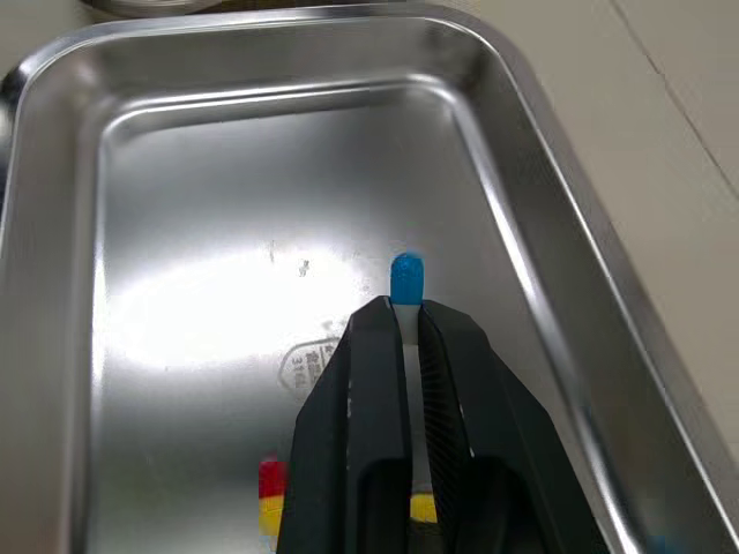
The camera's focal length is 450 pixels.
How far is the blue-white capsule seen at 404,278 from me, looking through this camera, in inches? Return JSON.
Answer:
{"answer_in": 3.7}
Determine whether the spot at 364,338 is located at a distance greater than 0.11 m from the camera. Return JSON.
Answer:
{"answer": false}
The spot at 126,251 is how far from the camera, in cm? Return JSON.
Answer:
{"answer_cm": 16.8}
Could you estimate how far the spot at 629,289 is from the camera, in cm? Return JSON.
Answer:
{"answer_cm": 15.5}
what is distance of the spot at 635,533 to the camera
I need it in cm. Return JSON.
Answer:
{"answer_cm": 14.0}
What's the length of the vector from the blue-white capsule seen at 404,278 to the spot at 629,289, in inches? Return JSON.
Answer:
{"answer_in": 4.1}
